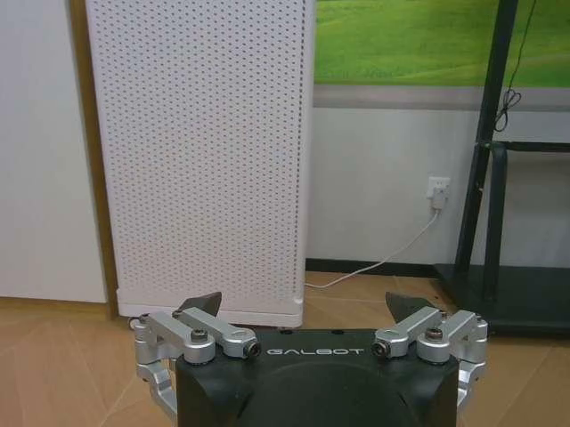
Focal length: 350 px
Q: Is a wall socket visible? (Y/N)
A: Y
